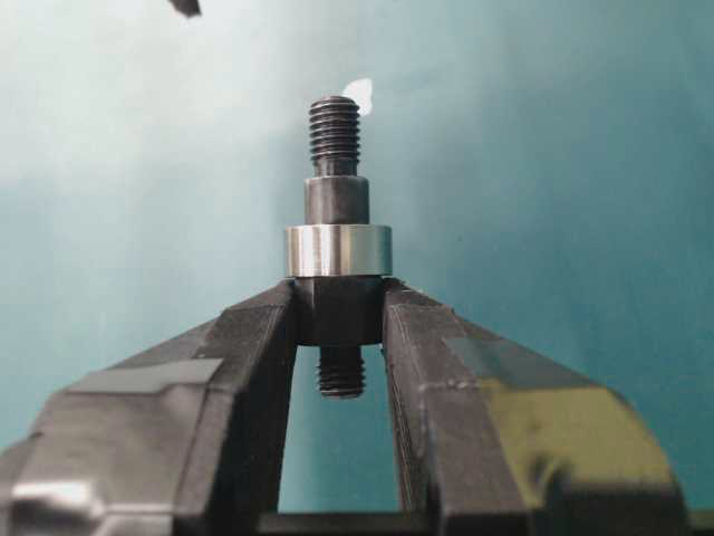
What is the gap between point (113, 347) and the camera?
21.5 centimetres

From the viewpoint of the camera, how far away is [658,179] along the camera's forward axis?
0.657ft

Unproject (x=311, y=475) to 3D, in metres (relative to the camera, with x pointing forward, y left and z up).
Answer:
(0.214, 0.012, -0.058)

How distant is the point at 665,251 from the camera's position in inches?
7.82

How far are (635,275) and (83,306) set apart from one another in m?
0.16

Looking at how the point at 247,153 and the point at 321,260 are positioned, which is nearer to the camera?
the point at 321,260

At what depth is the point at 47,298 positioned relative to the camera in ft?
0.72

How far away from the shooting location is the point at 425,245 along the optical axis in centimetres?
20.8

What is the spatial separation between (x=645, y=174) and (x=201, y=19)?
0.14 m

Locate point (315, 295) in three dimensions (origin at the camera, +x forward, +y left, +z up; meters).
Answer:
(0.152, 0.008, -0.004)

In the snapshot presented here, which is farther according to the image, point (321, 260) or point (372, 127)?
point (372, 127)

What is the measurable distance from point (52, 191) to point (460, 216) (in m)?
0.13

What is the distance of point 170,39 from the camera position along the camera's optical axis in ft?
0.74

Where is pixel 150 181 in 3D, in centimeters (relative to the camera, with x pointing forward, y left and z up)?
(22.1, 6.2, 3.0)

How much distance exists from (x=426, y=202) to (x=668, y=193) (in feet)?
0.22

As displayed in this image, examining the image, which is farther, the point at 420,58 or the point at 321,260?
the point at 420,58

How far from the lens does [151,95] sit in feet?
0.74

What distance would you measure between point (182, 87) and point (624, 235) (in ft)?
0.45

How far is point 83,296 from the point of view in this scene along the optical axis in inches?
8.62

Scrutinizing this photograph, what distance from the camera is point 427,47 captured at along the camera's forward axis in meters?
0.21
